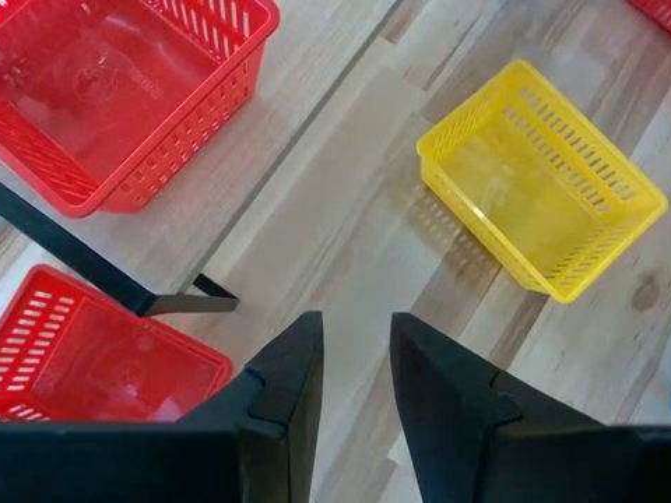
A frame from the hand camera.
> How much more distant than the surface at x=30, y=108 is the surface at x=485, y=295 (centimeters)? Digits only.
15.0
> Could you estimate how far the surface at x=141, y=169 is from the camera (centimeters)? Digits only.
17.6
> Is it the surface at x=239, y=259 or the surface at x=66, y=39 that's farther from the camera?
surface at x=239, y=259
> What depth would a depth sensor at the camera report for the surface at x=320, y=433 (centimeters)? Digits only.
34.1
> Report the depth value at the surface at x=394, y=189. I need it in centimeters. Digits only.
38.0
